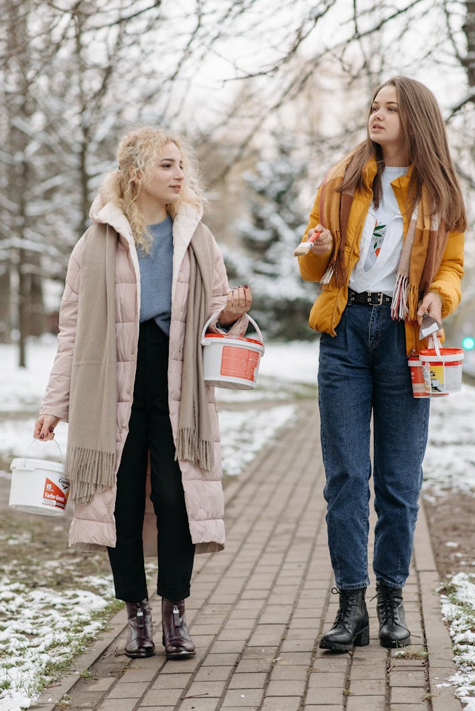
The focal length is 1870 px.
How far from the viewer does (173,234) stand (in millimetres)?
7135

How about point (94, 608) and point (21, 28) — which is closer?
point (94, 608)

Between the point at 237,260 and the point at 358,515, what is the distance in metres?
47.2

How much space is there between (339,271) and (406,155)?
0.53m

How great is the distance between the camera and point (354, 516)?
6.96 m

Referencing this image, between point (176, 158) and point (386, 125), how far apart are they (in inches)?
32.7

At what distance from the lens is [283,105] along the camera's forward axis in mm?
15145

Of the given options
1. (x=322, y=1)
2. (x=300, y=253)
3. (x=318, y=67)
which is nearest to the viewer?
(x=300, y=253)

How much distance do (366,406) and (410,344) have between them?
316mm

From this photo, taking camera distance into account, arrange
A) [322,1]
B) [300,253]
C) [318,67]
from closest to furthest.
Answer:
[300,253], [322,1], [318,67]

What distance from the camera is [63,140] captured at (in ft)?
118

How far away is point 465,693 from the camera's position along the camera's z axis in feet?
19.5

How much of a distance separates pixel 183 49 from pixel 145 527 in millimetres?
6420

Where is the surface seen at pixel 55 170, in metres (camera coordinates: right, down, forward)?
(-4.66, -4.73, 47.76)

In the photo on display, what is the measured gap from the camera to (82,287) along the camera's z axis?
22.6 feet

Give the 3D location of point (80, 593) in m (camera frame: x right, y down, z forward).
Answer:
(-0.77, 1.17, 9.15)

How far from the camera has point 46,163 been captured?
151 feet

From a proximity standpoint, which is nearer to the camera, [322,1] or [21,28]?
[322,1]

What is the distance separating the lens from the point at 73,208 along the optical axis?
4905 centimetres

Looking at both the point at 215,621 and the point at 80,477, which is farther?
the point at 215,621

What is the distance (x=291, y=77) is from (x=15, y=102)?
67.0ft

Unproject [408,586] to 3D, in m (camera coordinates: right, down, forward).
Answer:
(0.83, 1.11, 9.03)

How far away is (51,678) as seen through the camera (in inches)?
264
